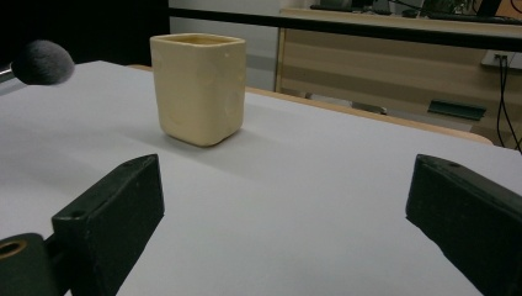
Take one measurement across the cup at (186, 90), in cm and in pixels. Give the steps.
Physical span ~ 9.5 cm
Edges: (155, 90), (244, 90)
Apparent span = 244 - 155 = 89 px
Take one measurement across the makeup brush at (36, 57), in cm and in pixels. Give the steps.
Physical span ~ 3.3 cm
Edges: (36, 41), (36, 84)
Apparent span = 84 - 41 = 43 px
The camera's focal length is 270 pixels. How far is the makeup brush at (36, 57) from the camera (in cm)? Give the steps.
Distance = focal length * physical span / apparent span = 270 * 3.3 / 43 = 20.7 cm
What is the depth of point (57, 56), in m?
0.213
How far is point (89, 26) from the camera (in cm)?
137.4
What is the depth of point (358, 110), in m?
0.499
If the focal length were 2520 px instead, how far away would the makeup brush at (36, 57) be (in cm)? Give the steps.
Distance = focal length * physical span / apparent span = 2520 * 3.3 / 43 = 193.4 cm
